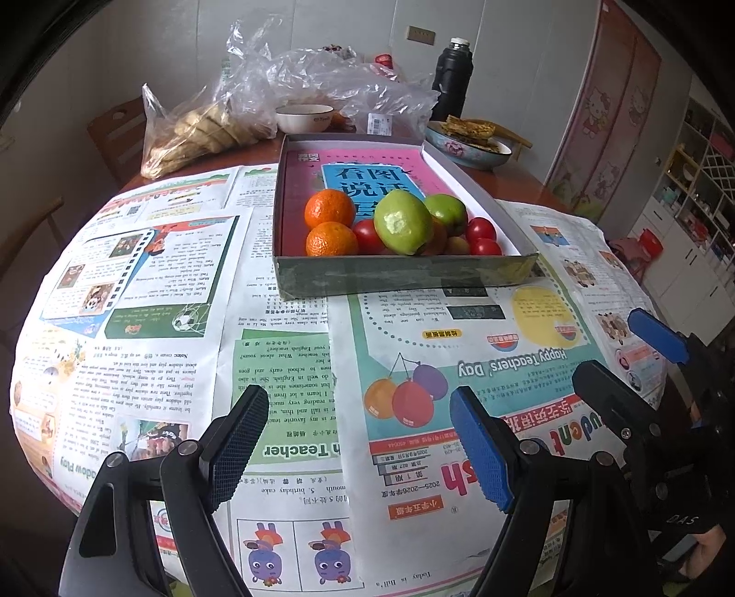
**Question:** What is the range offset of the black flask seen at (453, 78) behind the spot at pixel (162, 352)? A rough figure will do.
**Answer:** 384 millimeters.

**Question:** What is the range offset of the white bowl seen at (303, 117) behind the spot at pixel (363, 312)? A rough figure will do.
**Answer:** 195 millimeters.

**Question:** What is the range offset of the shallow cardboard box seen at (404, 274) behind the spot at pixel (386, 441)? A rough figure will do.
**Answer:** 59 millimeters.

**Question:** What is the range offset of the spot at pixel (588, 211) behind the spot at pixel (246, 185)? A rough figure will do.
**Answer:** 1297 millimeters.

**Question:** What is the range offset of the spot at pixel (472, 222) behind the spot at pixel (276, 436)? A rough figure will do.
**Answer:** 99 millimeters.

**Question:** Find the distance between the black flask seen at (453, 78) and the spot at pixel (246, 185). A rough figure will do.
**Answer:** 663 millimeters.

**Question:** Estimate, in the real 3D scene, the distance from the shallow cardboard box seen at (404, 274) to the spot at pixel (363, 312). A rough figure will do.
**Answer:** 42 millimeters.

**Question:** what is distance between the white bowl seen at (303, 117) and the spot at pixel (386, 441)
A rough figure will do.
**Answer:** 497 millimeters.

